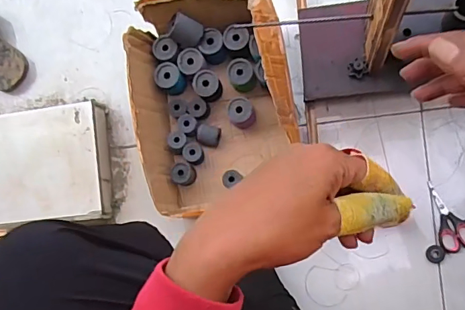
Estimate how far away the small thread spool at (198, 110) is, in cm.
79.8
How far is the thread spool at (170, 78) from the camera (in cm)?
80.1
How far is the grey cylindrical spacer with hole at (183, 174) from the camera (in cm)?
78.5
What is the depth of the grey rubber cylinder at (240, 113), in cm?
78.2
